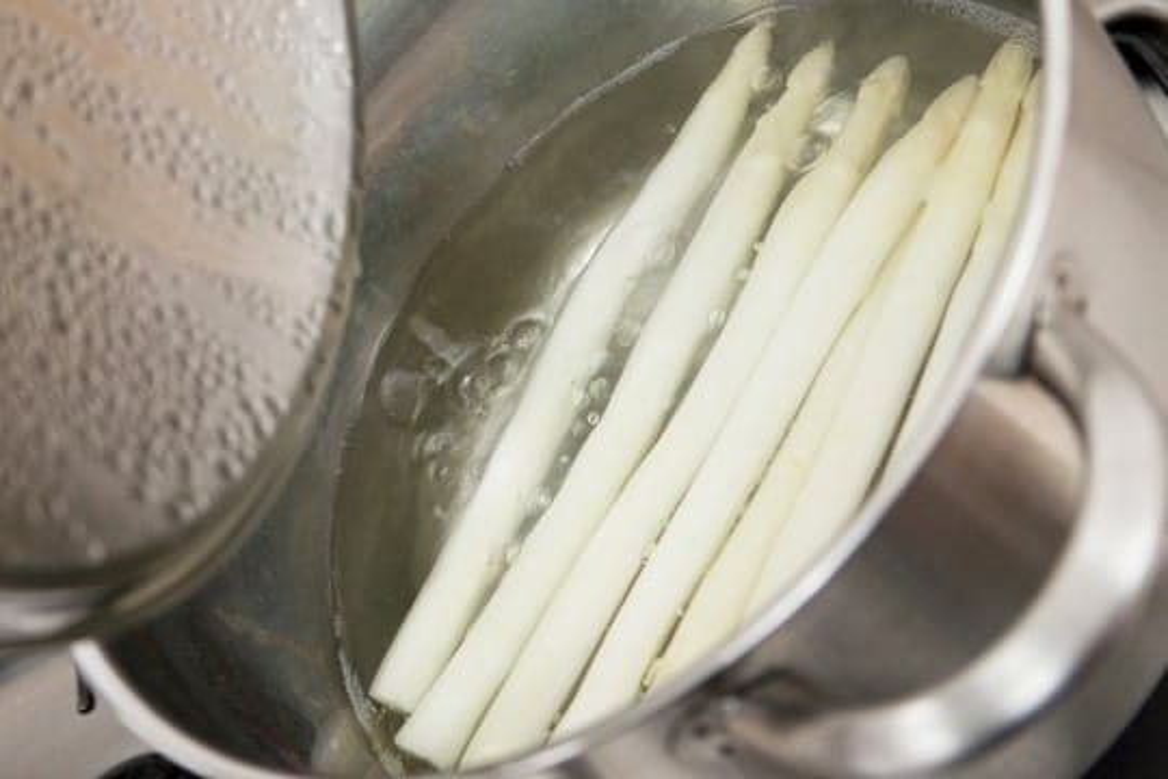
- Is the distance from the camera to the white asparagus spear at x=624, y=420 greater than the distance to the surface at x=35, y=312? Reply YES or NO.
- YES
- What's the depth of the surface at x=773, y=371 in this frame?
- 54.5 centimeters
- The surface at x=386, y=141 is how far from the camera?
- 65.7 centimeters
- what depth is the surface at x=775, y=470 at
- 53.4 centimeters
